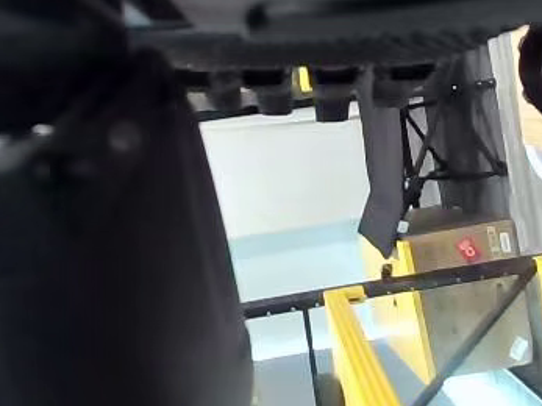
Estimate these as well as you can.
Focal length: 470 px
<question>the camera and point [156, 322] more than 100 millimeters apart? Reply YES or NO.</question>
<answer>NO</answer>
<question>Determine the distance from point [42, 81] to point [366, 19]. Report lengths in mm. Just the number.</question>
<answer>43</answer>
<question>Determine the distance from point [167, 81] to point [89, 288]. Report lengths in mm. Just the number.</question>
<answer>29</answer>
